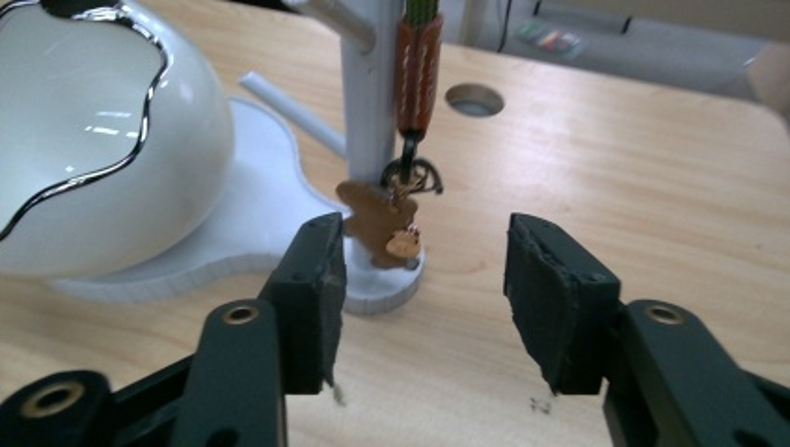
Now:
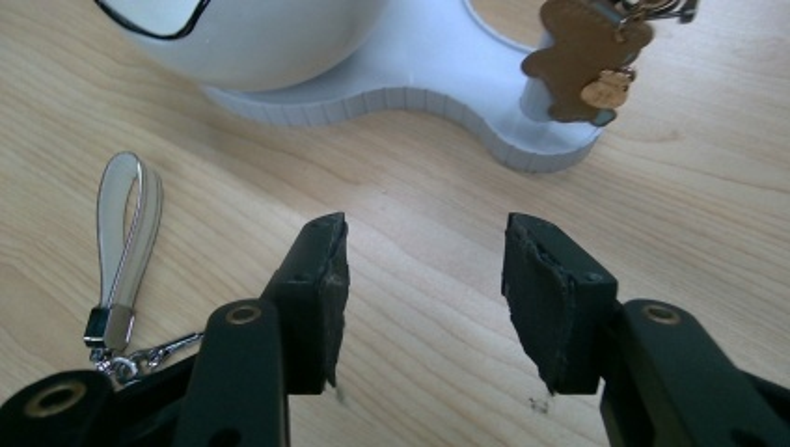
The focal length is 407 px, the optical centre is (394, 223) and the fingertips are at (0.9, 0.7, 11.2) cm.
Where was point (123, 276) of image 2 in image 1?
out of view
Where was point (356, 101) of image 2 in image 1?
[203, 271]
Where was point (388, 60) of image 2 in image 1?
[231, 231]
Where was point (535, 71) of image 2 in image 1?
[350, 233]
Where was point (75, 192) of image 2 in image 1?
out of view
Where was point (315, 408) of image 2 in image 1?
out of view
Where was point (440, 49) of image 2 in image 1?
[280, 217]
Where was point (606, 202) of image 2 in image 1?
[437, 332]
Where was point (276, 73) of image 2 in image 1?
[116, 255]
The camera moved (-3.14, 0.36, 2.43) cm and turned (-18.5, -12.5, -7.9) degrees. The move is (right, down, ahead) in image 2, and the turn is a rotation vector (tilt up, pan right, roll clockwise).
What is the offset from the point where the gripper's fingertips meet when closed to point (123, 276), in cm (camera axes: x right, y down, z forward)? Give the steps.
Match in image 1: out of view, so can't triangulate
Estimated depth ≈ 17.7 cm
Right of the camera = (x − centre x) × depth / focal length = (123 − 394) × 17.7 / 407 = -11.8 cm
Down from the camera = (y − centre y) × depth / focal length = (276 − 223) × 17.7 / 407 = 2.3 cm
Offset = (right, down, depth) − fingertips = (-11.8, 2.3, 17.7) − (0.9, 0.7, 11.2) = (-12.7, 1.6, 6.5) cm
Between the fingers? no
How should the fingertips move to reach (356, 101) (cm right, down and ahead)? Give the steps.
Match in image 1: (203, 271)
Lens distortion: small
Corrected for the turn = (203, 271) rotated by (18.5, 12.5, 7.9) degrees = (304, 120)
Parallax in x = 304 − 356 = -52 px
Pixels from centre = 304 − 394 = -90 px
Depth = (focal length × move right − pixels from centre × move ahead) / parallax = (407 × (-3.14) − (-90) × 2.43) / (-52) = (-1277.98 − (-218.7)) / (-52) = -1059.28 / (-52) = 20.4 cm
Right of the camera = (x − centre x) × depth / focal length = (356 − 394) × 20.4 / 407 = -1.9 cm
Down from the camera = (y − centre y) × depth / focal length = (101 − 223) × 20.4 / 407 = -6.1 cm
Offset = (right, down, depth) − fingertips = (-1.9, -6.1, 20.4) − (0.9, 0.7, 11.2) = (-2.8, -6.8, 9.2) cm
Between the fingers? no
